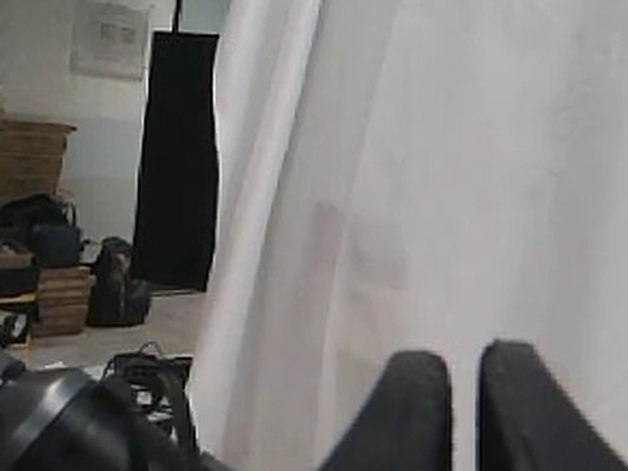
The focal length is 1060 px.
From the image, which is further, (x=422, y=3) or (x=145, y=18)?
(x=145, y=18)

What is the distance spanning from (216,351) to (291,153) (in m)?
0.220

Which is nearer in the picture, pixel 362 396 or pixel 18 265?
pixel 362 396

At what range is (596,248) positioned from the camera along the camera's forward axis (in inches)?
33.85

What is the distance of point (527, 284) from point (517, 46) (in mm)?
208

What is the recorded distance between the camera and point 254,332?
110.0 centimetres

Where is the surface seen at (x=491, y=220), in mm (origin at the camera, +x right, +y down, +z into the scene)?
(155, -13, 918)

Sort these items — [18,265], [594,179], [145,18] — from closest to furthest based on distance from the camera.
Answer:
[594,179] → [18,265] → [145,18]

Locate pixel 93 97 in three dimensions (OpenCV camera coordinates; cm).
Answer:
(-106.0, -67.0, 525.0)

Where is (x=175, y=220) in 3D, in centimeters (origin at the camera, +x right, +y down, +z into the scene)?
(-20.1, -2.3, 157.6)

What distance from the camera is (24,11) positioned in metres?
4.955

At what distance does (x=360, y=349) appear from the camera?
3.316ft

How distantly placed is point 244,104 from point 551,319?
1.284ft

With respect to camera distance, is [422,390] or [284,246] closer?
[422,390]

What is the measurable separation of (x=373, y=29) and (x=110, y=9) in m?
4.490

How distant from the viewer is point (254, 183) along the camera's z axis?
1060 mm

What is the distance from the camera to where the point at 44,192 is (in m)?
5.080

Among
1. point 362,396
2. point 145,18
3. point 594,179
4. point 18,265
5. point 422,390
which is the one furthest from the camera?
point 145,18

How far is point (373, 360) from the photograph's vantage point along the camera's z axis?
1.000 metres

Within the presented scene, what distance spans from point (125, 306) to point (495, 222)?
4.109 metres

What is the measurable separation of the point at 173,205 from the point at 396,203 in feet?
2.200

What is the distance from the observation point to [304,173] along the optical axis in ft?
3.428

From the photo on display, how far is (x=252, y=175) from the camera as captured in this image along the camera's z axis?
106.3 cm
